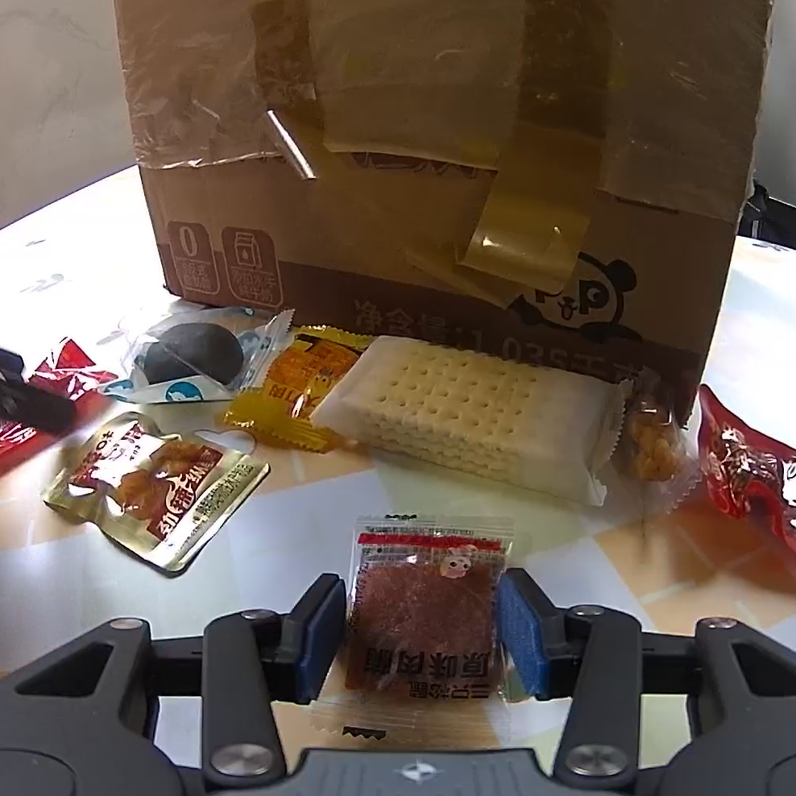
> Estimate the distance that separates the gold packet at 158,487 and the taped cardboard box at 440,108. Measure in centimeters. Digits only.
17
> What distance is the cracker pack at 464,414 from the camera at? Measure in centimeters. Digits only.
21
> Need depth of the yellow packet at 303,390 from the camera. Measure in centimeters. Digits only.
24
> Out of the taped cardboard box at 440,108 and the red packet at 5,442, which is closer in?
taped cardboard box
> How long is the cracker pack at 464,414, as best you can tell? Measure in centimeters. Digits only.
10
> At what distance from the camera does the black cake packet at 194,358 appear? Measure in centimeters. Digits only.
23
